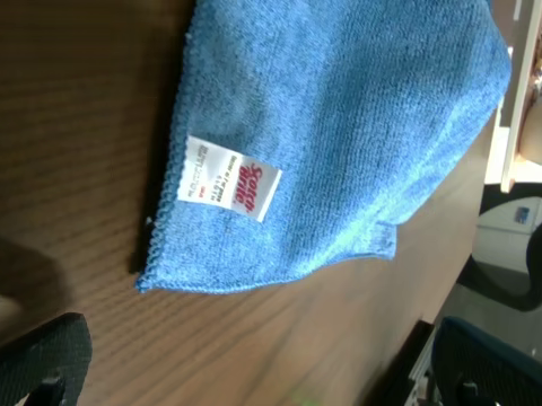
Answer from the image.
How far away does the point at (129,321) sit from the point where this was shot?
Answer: 12.0 centimeters
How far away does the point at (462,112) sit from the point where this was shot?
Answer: 18.2 centimeters
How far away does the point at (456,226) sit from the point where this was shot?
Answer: 58.2 centimeters
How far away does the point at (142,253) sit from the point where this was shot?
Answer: 11.9 centimeters
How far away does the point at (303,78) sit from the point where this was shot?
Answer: 16.4 centimeters
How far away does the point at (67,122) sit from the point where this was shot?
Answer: 9.2 centimeters
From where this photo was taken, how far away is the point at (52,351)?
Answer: 7.8 centimeters
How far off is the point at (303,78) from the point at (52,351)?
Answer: 13.8 centimeters
